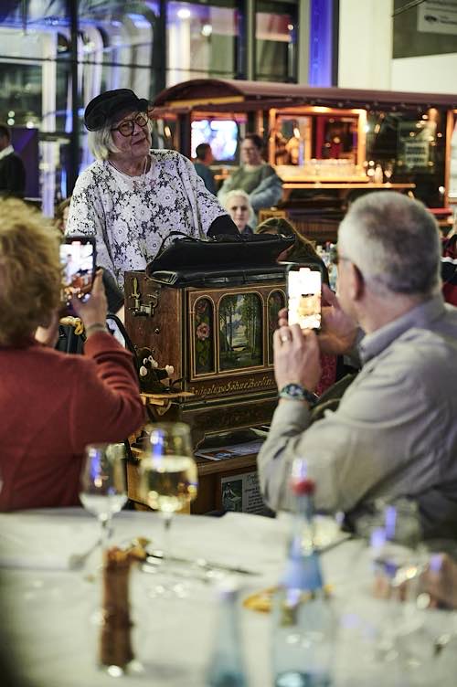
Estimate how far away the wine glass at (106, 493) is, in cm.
210.2
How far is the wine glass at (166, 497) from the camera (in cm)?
213.3
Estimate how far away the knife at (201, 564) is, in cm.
219.1
